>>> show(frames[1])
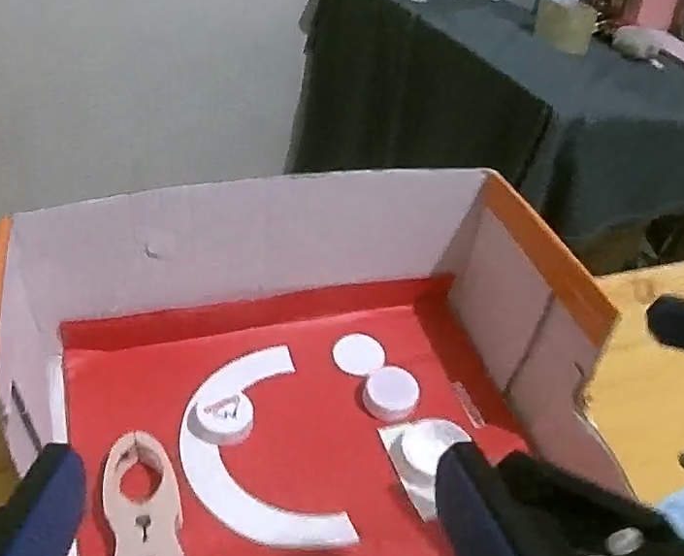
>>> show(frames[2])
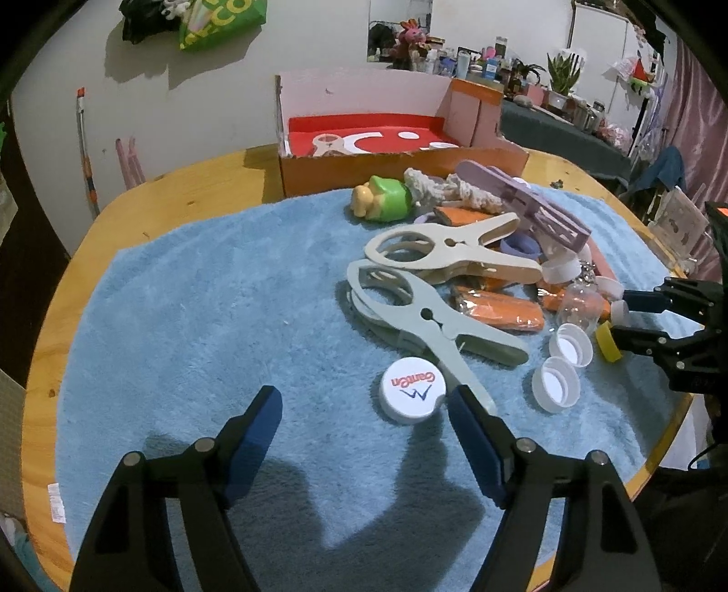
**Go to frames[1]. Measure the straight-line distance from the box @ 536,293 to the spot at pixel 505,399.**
7.5 cm or so.

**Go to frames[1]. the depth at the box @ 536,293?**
It's 32.2 cm away.

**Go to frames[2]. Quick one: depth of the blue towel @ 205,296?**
Looks like 16.3 cm.

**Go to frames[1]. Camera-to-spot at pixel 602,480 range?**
27.6 cm.

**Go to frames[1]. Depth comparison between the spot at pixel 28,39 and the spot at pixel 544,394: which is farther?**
My answer is the spot at pixel 28,39.

